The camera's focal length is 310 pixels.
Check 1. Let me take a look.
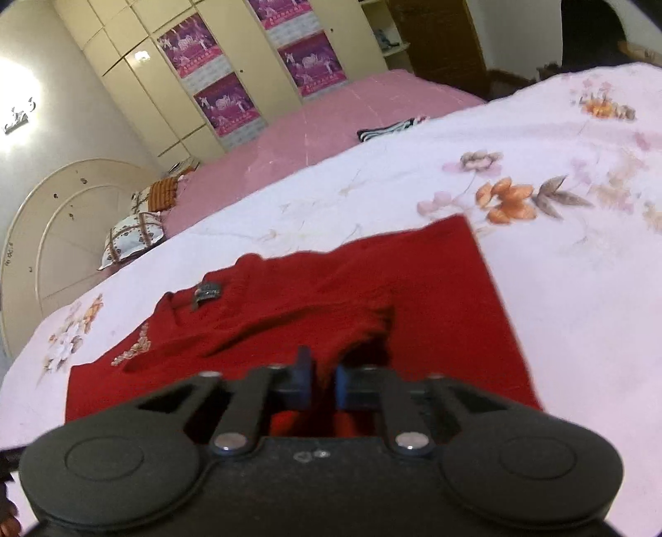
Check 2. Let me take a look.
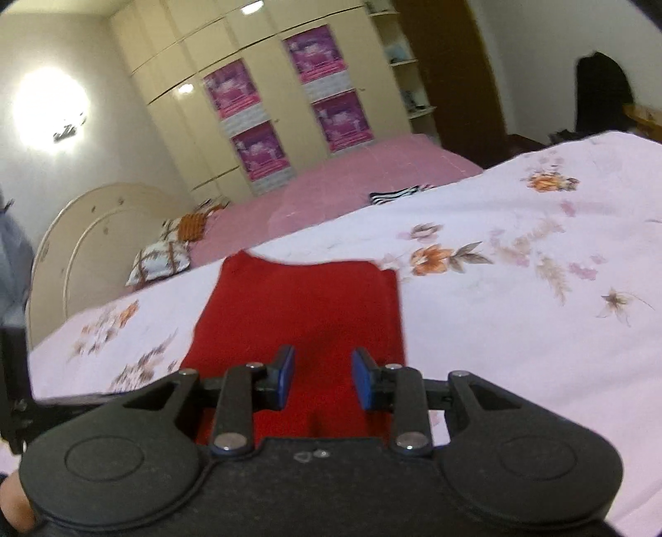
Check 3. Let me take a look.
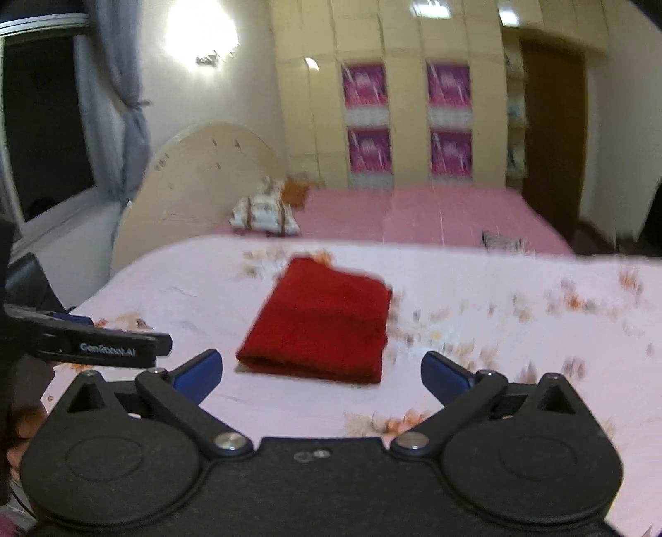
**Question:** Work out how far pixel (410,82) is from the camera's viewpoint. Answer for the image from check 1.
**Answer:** About 1.2 meters from the camera.

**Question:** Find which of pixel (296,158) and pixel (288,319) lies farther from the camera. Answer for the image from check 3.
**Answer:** Pixel (296,158), by depth.

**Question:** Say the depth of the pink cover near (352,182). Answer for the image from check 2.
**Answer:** 1.4 meters from the camera.

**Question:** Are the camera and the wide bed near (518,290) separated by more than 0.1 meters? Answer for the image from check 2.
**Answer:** Yes.

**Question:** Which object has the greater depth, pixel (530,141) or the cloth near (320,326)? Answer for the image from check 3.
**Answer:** Pixel (530,141) is more distant.

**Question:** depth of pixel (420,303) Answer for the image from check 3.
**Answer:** Maybe 0.6 meters.

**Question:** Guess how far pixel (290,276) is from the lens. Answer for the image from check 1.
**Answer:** About 0.2 meters from the camera.

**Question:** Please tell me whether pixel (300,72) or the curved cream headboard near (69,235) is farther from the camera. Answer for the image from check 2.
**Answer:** Looks like pixel (300,72).

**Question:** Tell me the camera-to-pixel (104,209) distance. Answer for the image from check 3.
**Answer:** Depth: 1.1 meters.

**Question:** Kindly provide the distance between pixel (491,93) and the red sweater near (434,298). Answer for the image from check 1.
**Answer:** The distance is about 2.9 meters.

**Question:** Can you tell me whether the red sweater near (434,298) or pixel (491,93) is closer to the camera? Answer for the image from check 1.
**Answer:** The red sweater near (434,298).

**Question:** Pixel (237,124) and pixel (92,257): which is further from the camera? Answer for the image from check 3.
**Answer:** That's pixel (237,124).

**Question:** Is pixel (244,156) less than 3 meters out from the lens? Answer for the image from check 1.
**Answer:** Yes.

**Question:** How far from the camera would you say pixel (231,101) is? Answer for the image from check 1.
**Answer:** About 2.0 meters.

